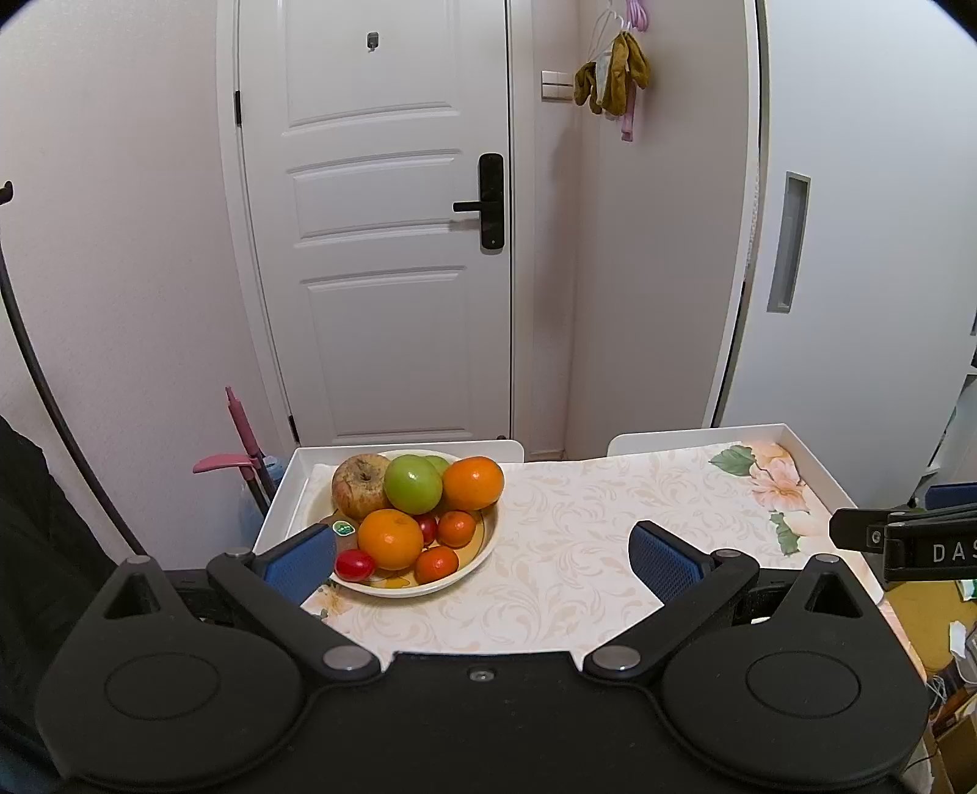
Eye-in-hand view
Question: For my lab report, what is the width of the green apple at pixel (412, 480)? I need it in m. Answer in JSON.
Answer: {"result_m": 0.052}

Question: What's the camera's distance to the cherry tomato at pixel (354, 566)? I need it in m. Answer in JSON.
Answer: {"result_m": 0.349}

Question: please estimate depth for the brown apple at pixel (358, 495)
I need it in m. Answer in JSON.
Answer: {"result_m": 0.414}

